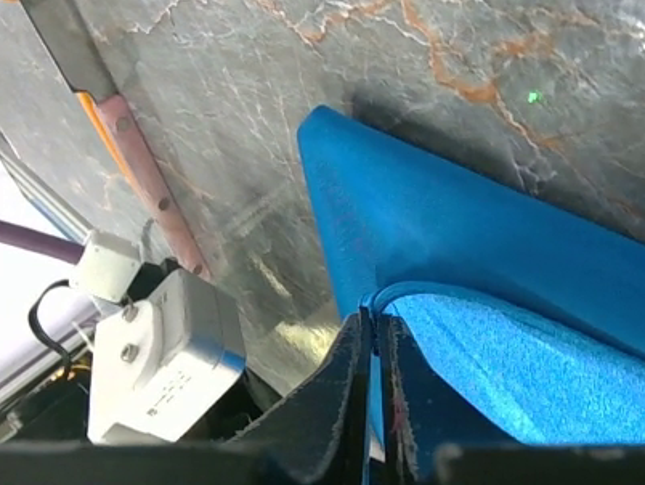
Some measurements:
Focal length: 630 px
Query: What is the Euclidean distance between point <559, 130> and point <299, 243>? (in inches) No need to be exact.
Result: 5in
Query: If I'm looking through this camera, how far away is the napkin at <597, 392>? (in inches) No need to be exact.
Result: 5in
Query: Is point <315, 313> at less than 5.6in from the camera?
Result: no
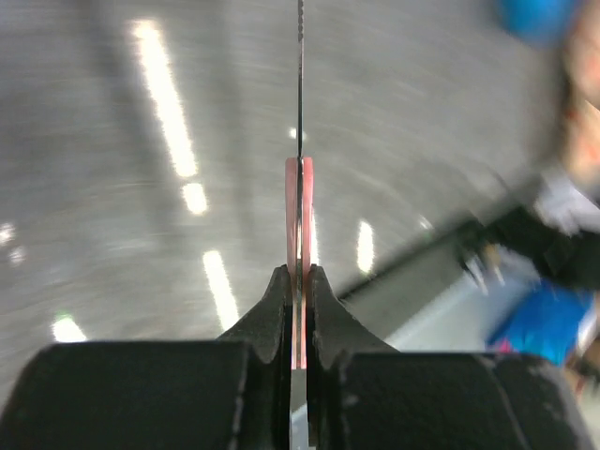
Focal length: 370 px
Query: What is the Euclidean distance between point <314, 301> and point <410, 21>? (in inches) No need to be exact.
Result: 9in
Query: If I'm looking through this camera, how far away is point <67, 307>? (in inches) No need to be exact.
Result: 8in
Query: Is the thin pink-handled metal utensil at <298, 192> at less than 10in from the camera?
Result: yes
